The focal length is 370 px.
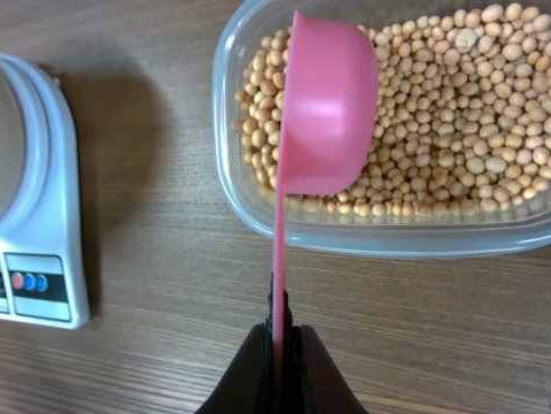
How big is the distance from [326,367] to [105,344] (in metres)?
0.287

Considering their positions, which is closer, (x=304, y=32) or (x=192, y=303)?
(x=304, y=32)

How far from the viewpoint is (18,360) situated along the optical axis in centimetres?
34.3

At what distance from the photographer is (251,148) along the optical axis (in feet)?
0.569

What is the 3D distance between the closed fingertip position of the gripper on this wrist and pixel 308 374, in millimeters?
28

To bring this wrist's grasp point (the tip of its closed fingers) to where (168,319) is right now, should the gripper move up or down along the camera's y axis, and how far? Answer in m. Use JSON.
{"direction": "down", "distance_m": 0.048}

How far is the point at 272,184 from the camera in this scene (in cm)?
17.0

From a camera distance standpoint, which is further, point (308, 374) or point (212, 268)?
point (212, 268)

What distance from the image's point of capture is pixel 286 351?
0.081 meters

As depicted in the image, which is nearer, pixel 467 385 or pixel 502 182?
pixel 502 182

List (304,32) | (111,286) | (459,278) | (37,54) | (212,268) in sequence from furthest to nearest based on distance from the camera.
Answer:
1. (37,54)
2. (111,286)
3. (212,268)
4. (459,278)
5. (304,32)

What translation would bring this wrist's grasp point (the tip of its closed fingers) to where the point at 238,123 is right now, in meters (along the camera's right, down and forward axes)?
(-0.019, -0.074, 0.079)

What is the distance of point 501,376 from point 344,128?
17.1 cm

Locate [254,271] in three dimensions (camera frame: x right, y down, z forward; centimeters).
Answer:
(-1.4, 4.3, 25.0)

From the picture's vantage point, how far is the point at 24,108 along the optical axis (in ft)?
0.879

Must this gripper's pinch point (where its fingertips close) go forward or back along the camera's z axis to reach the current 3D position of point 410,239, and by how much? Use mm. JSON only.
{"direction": "forward", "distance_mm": 47}

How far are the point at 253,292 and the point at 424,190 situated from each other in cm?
13.2

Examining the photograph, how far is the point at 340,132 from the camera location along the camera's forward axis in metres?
0.123

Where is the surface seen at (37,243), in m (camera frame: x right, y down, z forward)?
(-0.187, 0.028, 0.294)

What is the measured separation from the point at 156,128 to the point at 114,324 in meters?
0.159

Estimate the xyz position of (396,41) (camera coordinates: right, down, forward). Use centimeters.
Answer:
(5.8, -7.9, 17.5)

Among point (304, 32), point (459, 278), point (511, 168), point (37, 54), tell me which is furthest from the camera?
point (37, 54)

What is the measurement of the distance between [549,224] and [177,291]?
23.0 cm

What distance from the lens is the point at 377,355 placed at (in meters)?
0.222

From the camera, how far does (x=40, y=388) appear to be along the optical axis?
13.13 inches

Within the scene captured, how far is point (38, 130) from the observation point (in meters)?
0.270

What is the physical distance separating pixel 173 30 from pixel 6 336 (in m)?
0.314
